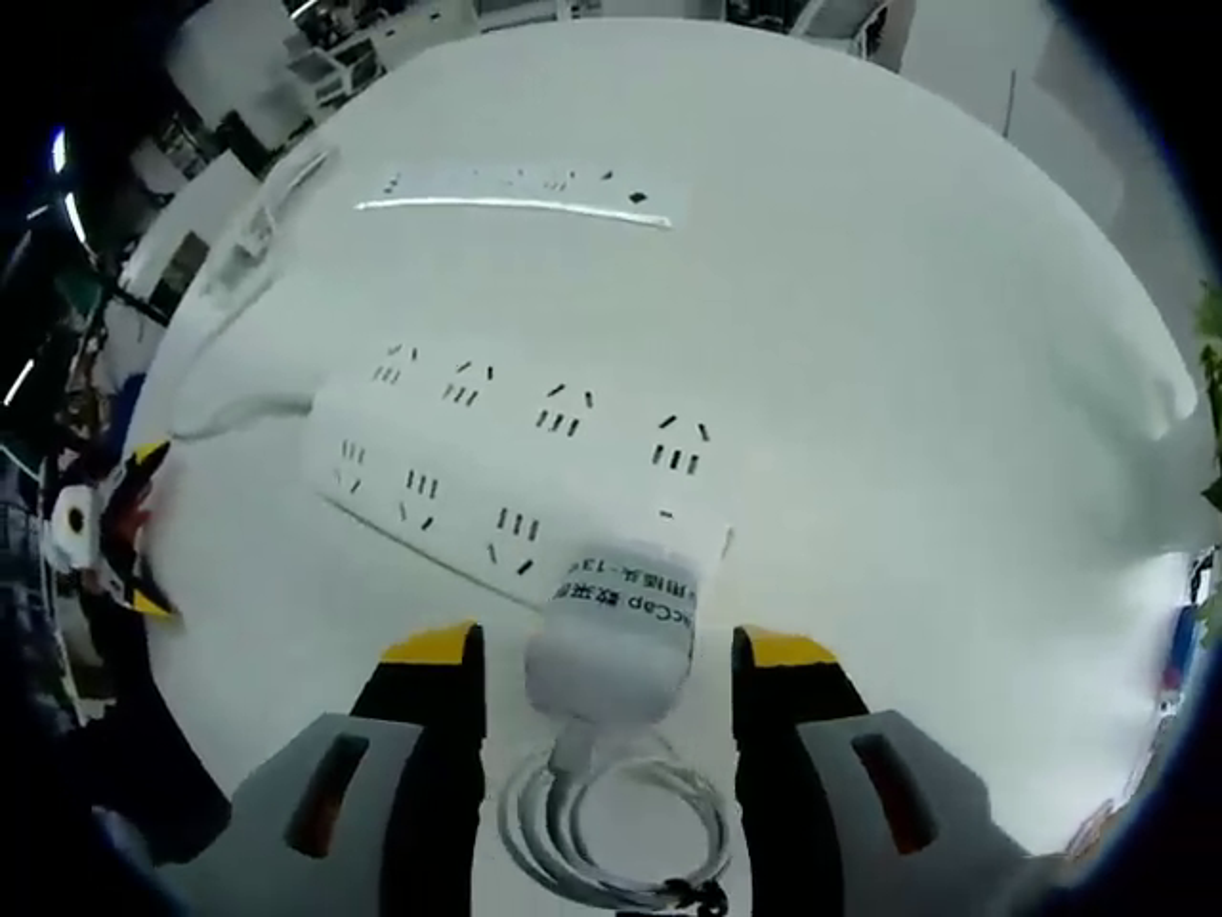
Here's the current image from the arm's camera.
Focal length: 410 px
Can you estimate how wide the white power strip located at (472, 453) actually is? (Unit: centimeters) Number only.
9.1
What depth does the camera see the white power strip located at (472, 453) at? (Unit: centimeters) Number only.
14.9
